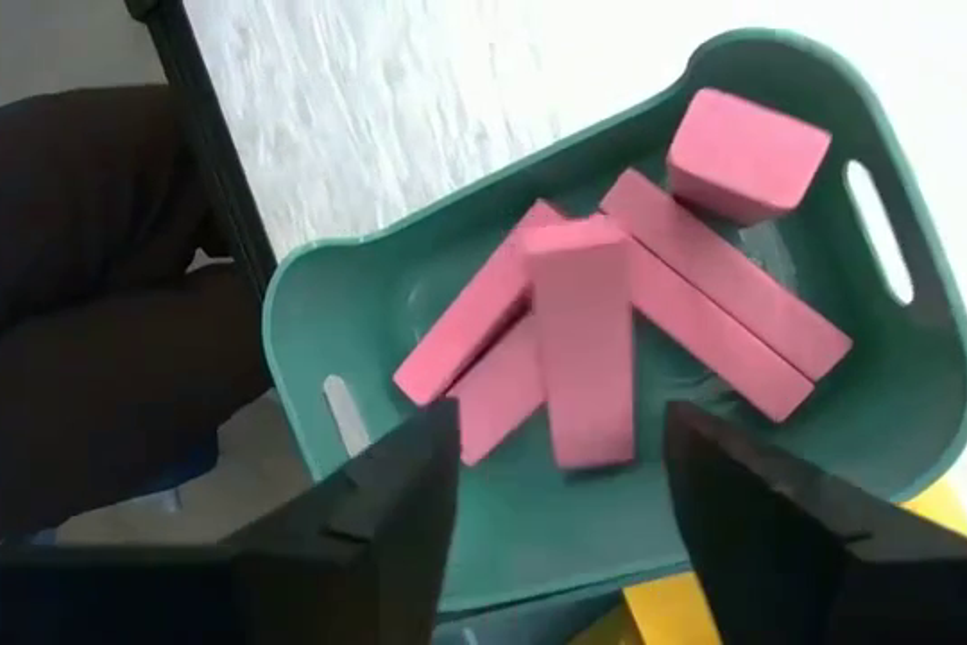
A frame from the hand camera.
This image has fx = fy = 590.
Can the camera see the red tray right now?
No
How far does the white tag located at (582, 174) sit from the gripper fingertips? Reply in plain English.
I can't see the white tag here.
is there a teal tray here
Yes
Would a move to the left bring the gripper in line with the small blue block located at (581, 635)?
The camera can't see the small blue block from here.
